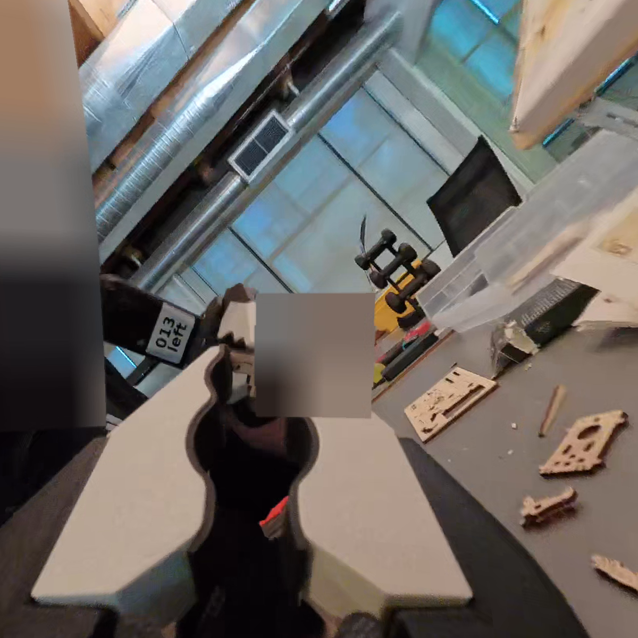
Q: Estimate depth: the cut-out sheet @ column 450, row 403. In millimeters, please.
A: Approximately 487 millimeters.
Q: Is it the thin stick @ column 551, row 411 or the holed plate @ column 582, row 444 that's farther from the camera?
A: The thin stick is the farther one.
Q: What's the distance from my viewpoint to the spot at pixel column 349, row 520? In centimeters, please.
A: Close to 7.1 centimeters.
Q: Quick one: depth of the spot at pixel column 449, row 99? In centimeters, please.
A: 534.8 centimeters or so.
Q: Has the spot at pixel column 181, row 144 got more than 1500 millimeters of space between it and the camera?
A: yes
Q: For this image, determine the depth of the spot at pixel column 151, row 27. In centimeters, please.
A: Maybe 279.6 centimeters.
